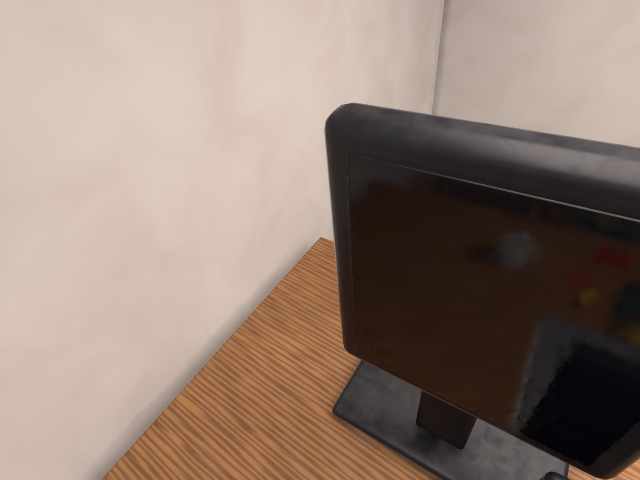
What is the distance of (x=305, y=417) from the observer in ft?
3.579

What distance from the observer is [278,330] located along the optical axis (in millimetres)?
1324

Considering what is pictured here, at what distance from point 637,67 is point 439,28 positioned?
107.4 centimetres

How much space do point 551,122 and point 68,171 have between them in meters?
2.584

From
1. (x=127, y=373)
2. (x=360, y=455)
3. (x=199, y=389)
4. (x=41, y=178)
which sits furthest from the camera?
(x=199, y=389)

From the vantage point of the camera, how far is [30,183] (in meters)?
0.730

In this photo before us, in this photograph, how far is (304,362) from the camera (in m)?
1.222

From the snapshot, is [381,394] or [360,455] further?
[381,394]

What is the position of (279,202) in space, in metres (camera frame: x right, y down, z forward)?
(-0.157, -0.145, 1.457)

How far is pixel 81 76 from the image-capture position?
74.8cm

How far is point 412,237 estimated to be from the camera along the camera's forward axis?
57.4 centimetres

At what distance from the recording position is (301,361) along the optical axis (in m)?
1.226

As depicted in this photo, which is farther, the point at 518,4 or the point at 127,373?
the point at 518,4

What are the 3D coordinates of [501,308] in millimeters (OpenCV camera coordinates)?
(271, 102, 563)

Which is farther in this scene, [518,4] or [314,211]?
[518,4]

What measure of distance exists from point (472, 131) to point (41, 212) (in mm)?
812

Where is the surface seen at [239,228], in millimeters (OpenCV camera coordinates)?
(-278, -40, 1302)

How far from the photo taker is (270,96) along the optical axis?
1230mm

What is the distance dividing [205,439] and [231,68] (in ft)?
3.453

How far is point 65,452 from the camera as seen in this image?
98.4cm

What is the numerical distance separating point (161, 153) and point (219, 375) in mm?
711

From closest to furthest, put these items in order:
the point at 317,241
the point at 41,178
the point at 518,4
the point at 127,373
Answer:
the point at 41,178 < the point at 127,373 < the point at 317,241 < the point at 518,4

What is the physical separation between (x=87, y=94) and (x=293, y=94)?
711mm
